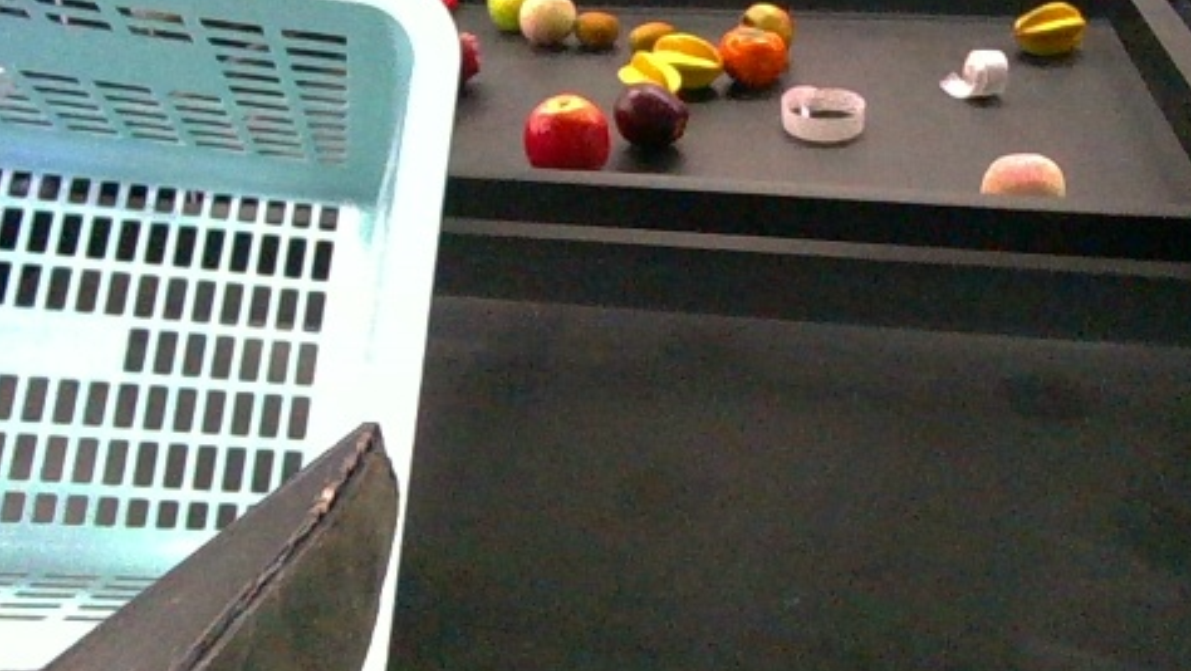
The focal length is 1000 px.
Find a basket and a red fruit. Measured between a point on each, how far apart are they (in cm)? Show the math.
Basket: at (172, 147), depth ≈ 45.2 cm
Red fruit: at (566, 129), depth ≈ 109.2 cm
Offset across the image ≈ 11.7 cm
Depth offset = 109.2 − 45.2 = 64.0 cm
Total distance = √(offset across the image² + depth offset²) = √(11.7² + 64.0²) = 65.1 cm
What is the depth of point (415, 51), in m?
0.34
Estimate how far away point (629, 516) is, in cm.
67.2
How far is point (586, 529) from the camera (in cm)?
66.4
